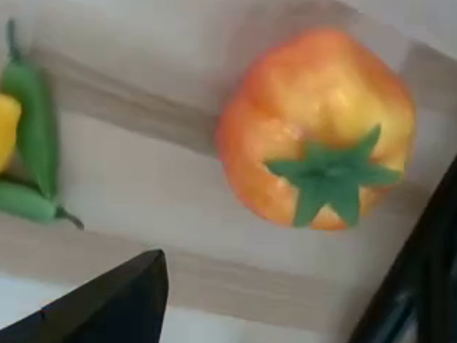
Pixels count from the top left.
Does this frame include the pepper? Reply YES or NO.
YES

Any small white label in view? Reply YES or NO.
NO

